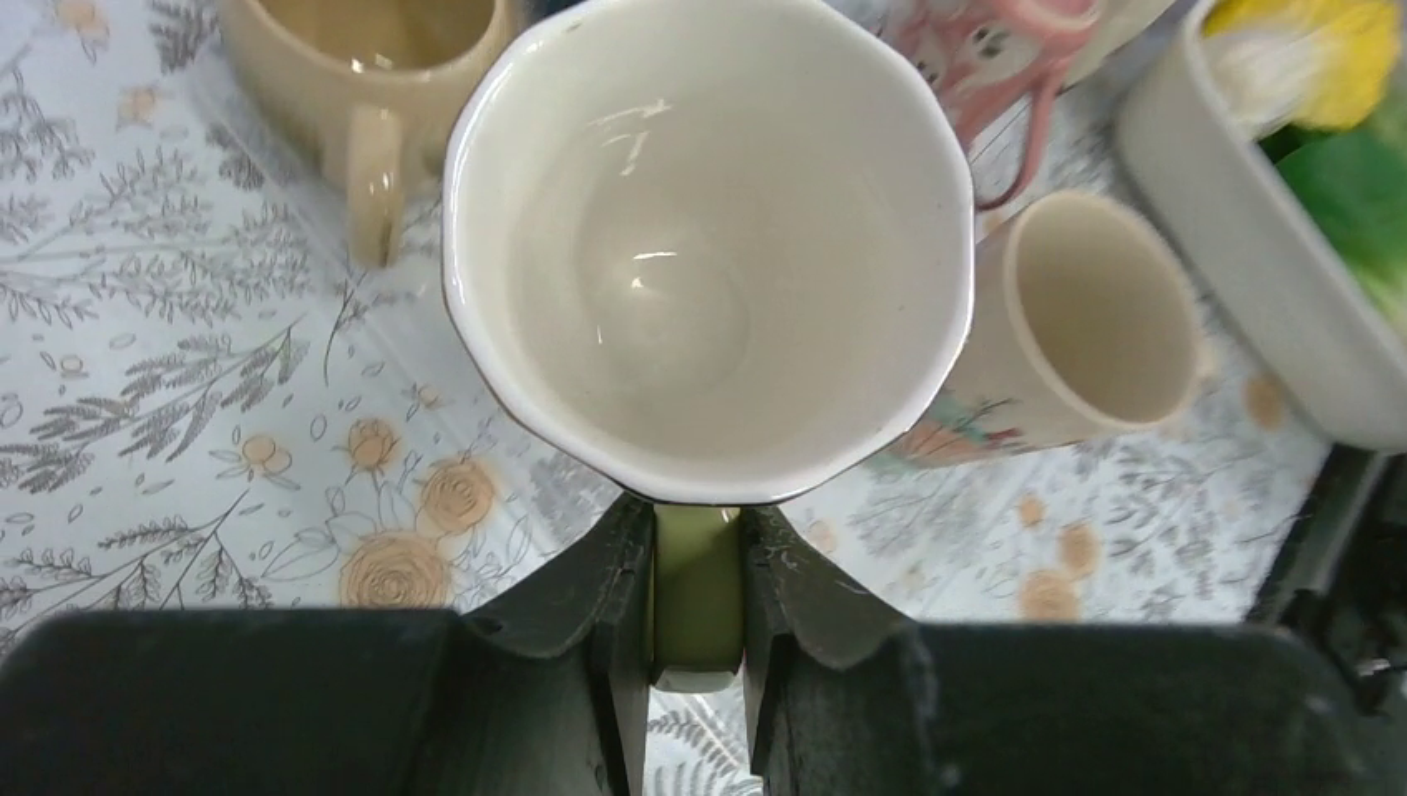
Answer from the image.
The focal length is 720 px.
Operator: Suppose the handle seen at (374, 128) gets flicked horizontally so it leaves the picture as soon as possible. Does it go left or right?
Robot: left
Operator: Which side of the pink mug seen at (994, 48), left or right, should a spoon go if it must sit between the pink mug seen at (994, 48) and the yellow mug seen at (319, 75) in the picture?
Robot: left
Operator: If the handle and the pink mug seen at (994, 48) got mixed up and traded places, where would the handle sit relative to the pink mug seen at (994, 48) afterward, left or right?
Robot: right
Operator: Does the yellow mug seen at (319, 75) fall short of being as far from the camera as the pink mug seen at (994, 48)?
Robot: yes
